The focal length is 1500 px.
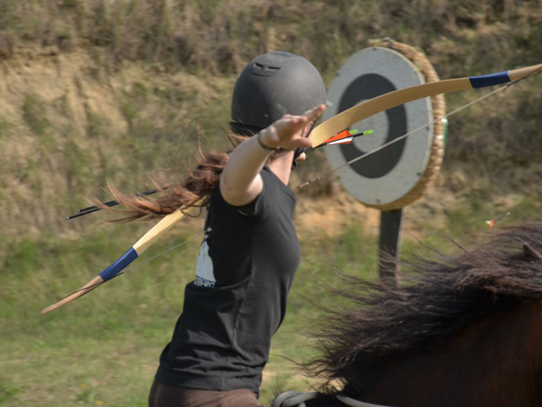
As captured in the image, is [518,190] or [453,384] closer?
[453,384]

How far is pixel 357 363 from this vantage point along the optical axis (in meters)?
4.72

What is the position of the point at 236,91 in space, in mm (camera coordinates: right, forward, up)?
(-109, 4804, 357)

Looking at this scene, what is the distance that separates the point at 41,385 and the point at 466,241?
249 inches

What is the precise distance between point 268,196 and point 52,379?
7529 millimetres

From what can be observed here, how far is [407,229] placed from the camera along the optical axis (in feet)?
56.9

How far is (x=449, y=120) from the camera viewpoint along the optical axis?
59.5 feet

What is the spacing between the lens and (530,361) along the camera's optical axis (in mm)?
4133

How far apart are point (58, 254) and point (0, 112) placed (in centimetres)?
204

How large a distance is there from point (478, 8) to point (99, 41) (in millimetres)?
4750

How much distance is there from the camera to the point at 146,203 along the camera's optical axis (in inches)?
188

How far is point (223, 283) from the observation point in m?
4.30

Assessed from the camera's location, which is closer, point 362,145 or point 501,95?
point 362,145

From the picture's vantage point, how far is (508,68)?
60.6 ft

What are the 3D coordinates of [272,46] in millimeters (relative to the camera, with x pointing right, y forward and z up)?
(20, 18766, 1951)

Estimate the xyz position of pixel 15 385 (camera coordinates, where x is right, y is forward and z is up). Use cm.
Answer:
(-189, 1109, -134)

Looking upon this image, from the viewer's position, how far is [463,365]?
4.39 metres

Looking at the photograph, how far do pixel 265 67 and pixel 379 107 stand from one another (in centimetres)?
77

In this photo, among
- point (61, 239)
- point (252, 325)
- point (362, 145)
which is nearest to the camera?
point (252, 325)

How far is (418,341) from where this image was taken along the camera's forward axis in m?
4.56

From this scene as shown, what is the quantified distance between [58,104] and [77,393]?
712cm

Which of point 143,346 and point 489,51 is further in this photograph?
point 489,51

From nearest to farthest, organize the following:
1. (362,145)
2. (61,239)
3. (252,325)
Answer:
1. (252,325)
2. (362,145)
3. (61,239)
